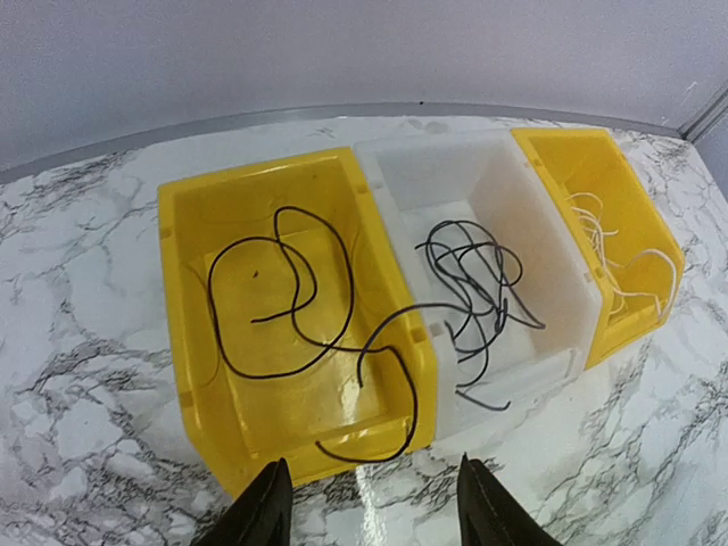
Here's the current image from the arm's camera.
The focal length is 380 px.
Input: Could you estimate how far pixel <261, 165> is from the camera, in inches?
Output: It's about 8.3 in away.
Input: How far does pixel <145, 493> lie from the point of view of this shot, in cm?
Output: The camera is 19.3 cm from pixel <145, 493>.
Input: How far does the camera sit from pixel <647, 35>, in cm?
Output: Its depth is about 31.2 cm.
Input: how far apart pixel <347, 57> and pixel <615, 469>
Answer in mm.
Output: 425 mm
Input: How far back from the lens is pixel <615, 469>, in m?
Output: That's 0.244 m.
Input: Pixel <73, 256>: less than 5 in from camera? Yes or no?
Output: No.
